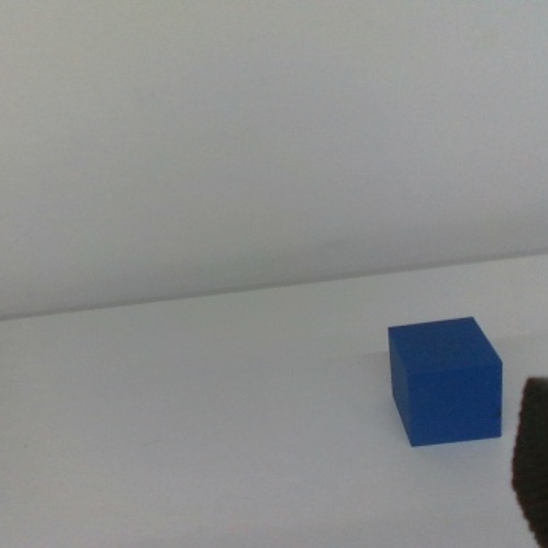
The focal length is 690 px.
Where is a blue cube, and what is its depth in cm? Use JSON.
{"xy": [445, 363], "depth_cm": 37.1}
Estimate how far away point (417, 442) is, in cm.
38.9
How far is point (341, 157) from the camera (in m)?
0.59
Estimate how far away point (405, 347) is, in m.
0.39
